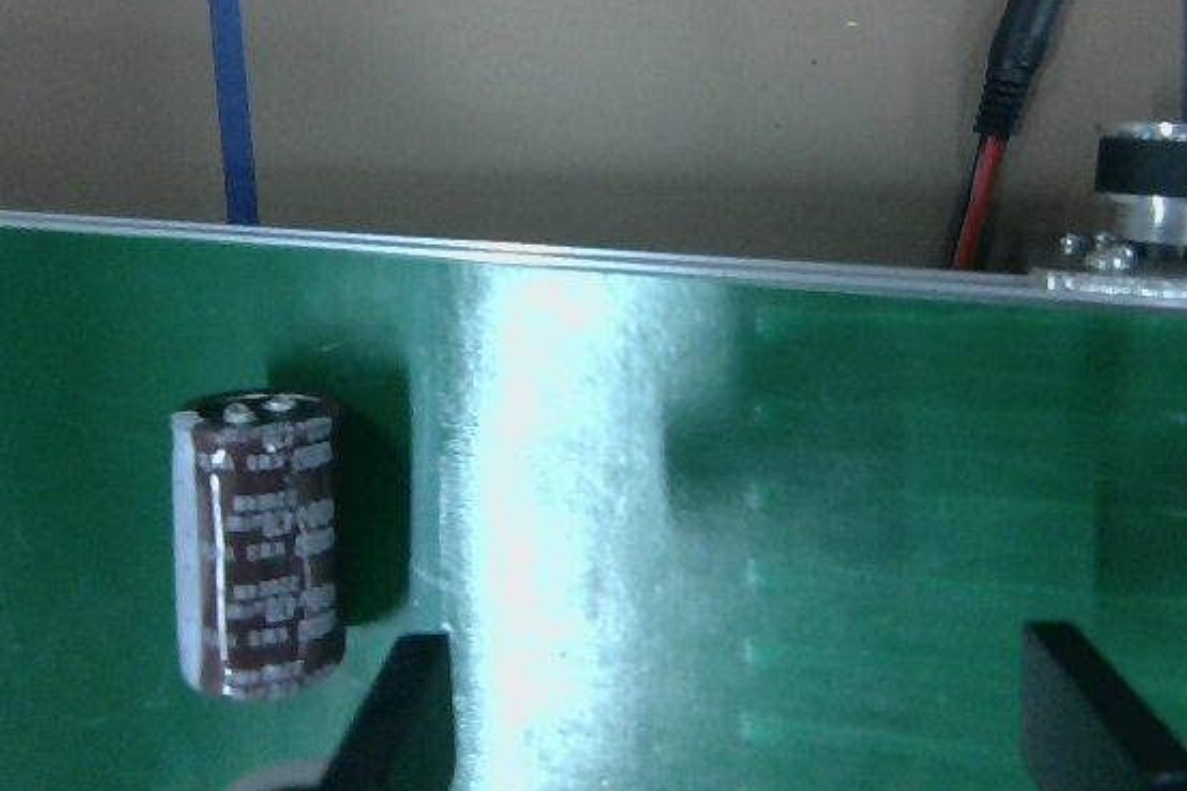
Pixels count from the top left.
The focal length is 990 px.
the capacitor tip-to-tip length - 0.060 m
